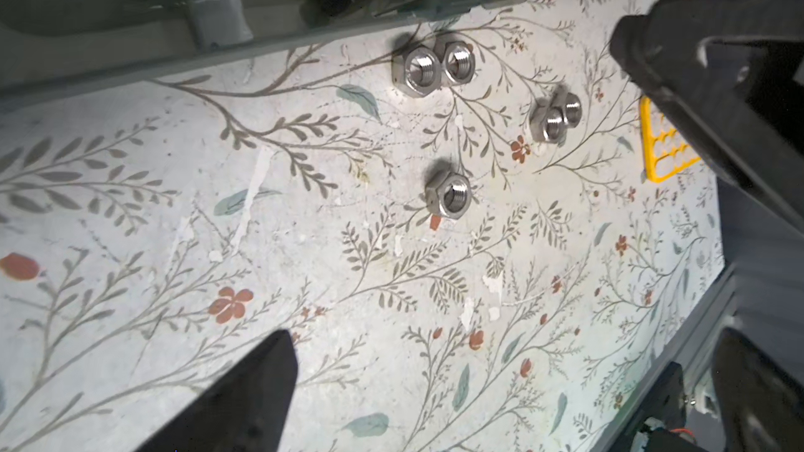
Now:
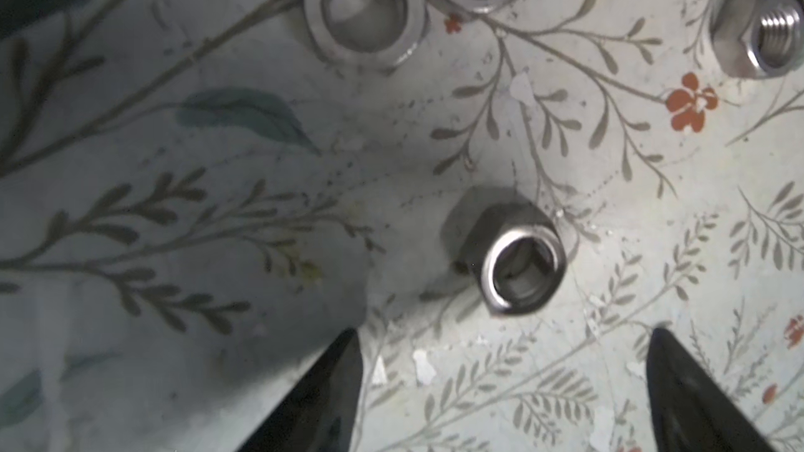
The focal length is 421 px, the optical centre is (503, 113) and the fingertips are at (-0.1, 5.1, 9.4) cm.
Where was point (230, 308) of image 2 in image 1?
[330, 185]
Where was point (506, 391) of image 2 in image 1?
[429, 272]
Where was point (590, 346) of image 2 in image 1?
[468, 259]
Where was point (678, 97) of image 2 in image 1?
[515, 145]
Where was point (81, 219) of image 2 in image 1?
[289, 123]
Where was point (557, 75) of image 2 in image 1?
[472, 120]
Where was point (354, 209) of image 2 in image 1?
[388, 154]
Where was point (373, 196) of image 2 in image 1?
[397, 150]
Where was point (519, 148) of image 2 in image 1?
[454, 147]
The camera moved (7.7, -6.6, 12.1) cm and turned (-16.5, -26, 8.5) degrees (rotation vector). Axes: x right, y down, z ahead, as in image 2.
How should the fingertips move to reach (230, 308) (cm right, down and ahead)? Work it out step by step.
In image 1: (330, 185)
Lens distortion: small
Corrected for the turn = (330, 185) rotated by (16.5, 26, -8.5) degrees = (534, 70)
Disparity in x = 534 - 230 = 304 px
Pixels from centre = 534 - 503 = 31 px
Depth = (focal length * move right - pixels from centre * move ahead) / disparity = (421 * 7.7 - 31 * 12.1) / 304 = (3241.7 - 375.1) / 304 = 2866.6 / 304 = 9.4 cm
Right of the camera: about -6.1 cm
Down from the camera: about 4.1 cm
From the fingertips = (right, down, depth) - fingertips = (-6.1, 4.1, 9.4) - (-0.1, 5.1, 9.4) = (-6.0, -1.0, 0.0) cm
Would closing now pinch that exact spot? no
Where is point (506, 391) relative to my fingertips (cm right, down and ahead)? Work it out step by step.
In image 1: (429, 272)
Lens distortion: small
Corrected for the turn = (429, 272) rotated by (16.5, 26, -8.5) degrees = (638, 140)
Disparity in y = 140 - 391 = -251 px
Pixels from centre = 140 - 113 = 27 px
Depth = (focal length * move down - pixels from centre * move ahead) / disparity = (421 * (-6.6) - 27 * 12.1) / (-251) = (-2778.6 - 326.7) / (-251) = -3105.3 / (-251) = 12.4 cm
Right of the camera: about 0.1 cm
Down from the camera: about 7.7 cm
From the fingertips = (right, down, depth) - fingertips = (0.1, 7.7, 12.4) - (-0.1, 5.1, 9.4) = (0.2, 2.6, 3.0) cm
Would closing now pinch that exact spot? no
